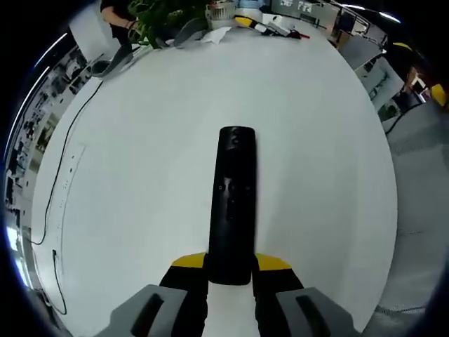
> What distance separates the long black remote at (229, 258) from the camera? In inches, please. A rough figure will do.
4 in.
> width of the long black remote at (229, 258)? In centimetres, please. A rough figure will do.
4 cm.
